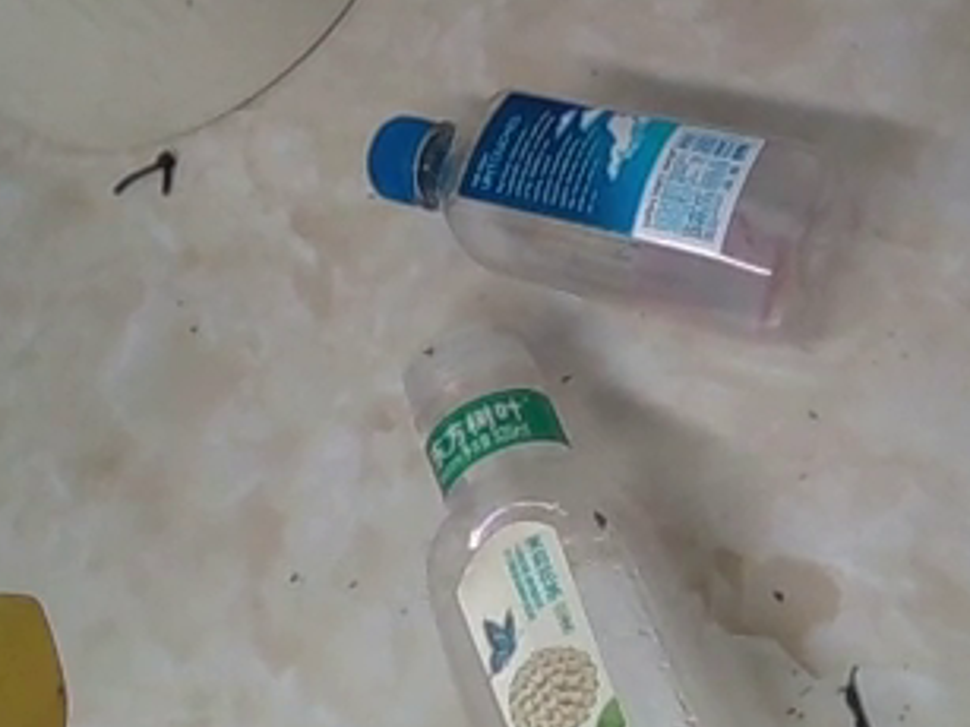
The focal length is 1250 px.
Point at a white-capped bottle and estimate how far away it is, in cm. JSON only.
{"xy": [573, 655], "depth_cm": 30.1}
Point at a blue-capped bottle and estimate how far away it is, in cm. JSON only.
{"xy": [573, 197], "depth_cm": 37.3}
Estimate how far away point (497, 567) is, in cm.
32.0
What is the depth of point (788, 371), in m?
0.382
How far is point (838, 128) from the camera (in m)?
0.418
